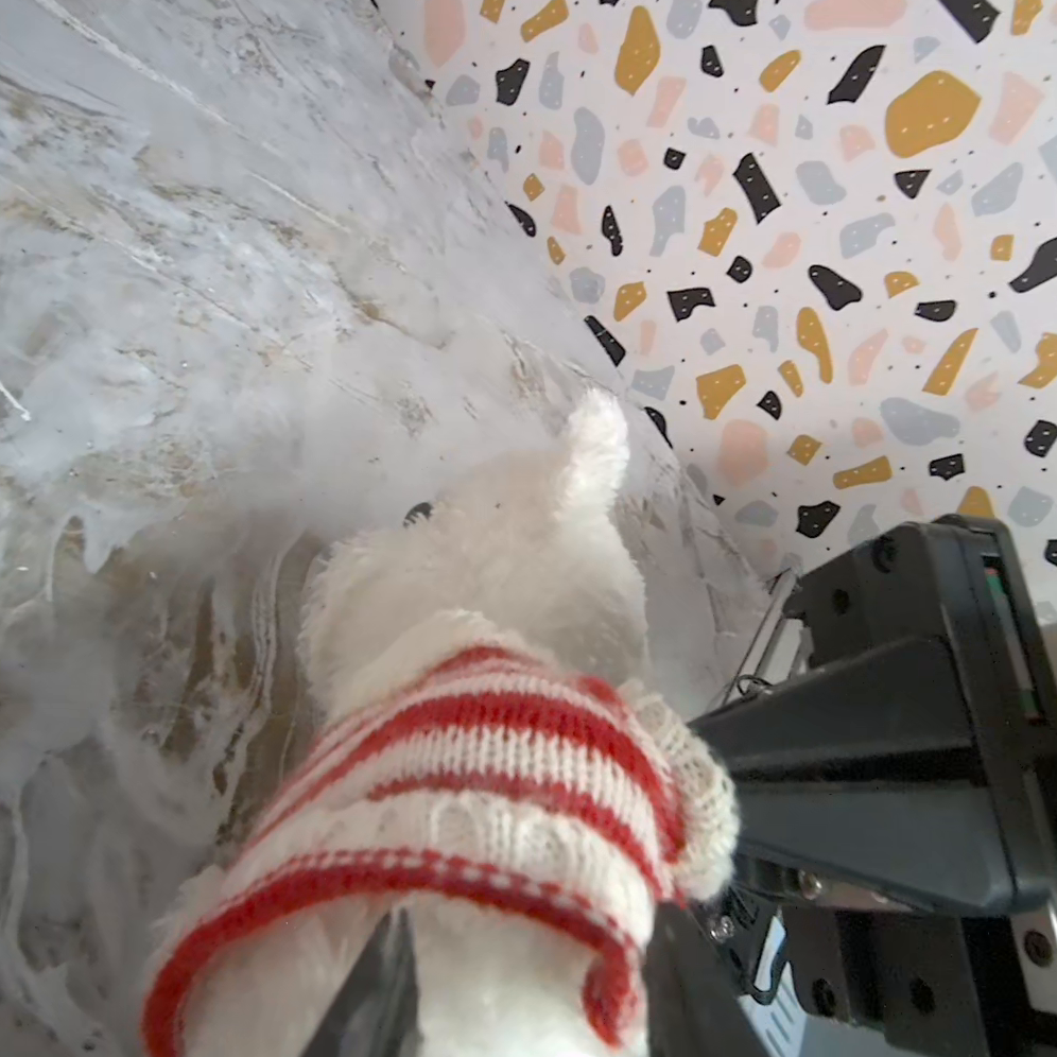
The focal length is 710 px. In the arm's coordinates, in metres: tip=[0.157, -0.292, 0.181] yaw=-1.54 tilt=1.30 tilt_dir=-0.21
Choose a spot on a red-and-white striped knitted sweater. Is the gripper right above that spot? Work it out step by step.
Red-and-white striped knitted sweater: at (473, 760)
Spot straight below the gripper: (451, 988)
Error right in the image ≈ -0.006 m (as if seen from straight overhead; perspective puts the point's pixel right of the landing spot)
Error up in the image ≈ 0.027 m
Image right, in the arm's axes = (cos(yaw), sin(yaw)) = (cos(-1.54), sin(-1.54)) = (0.031, -1.000)
Image up, in the arm's axes = (-sin(yaw), cos(yaw)) = (1.000, 0.031)
Move = error right × image right + error up × image up = -0.006 × (0.031, -1.000) + 0.027 × (1.000, 0.031) = (0.027, 0.007) m
Goal = tip + move = (0.157, -0.292) + (0.027, 0.007) = (0.184, -0.285) m
Distance to move = √(0.027² + 0.007²) = 0.028 m
Lined up (within 0.02 m)? 0.028 ≥ 0.02, so no
